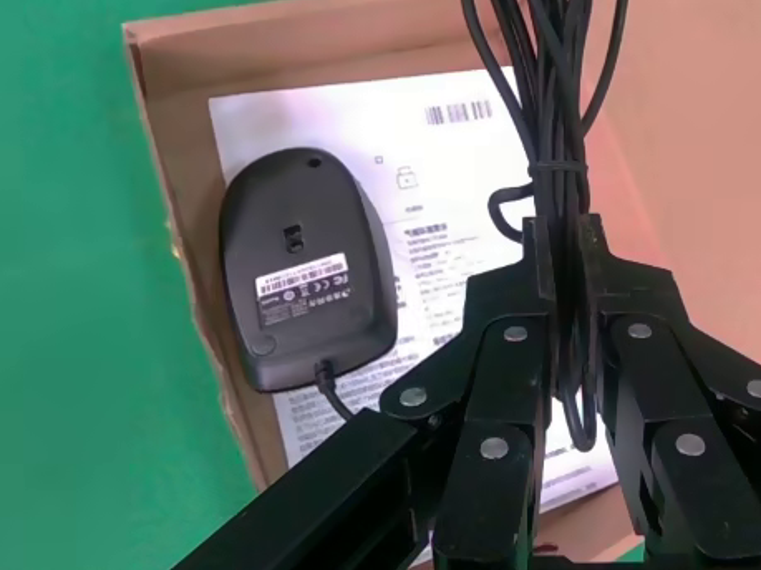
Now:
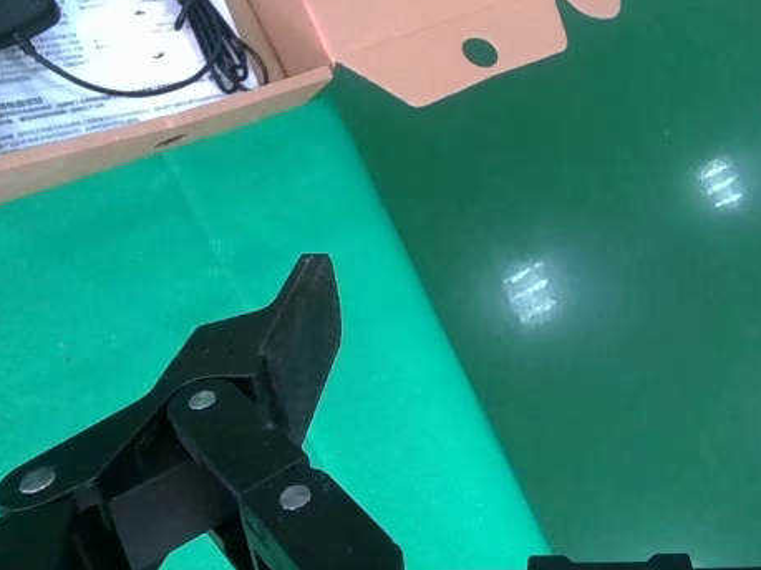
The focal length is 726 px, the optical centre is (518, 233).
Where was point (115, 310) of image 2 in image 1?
out of view
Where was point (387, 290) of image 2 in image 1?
out of view
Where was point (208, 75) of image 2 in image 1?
[571, 448]
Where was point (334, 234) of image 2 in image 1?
out of view
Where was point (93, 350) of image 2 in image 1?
out of view
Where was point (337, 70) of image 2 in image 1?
hidden
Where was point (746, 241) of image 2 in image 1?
out of view
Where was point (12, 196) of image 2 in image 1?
out of view
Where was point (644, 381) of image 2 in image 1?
out of view
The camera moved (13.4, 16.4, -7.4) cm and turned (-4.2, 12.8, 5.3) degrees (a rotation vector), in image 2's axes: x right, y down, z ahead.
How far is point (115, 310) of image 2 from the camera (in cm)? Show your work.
Same point in image 1: out of view, so can't triangulate
Estimated depth ≈ 36.1 cm
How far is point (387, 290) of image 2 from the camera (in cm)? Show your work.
Same point in image 1: out of view, so can't triangulate
Estimated depth ≈ 44.8 cm
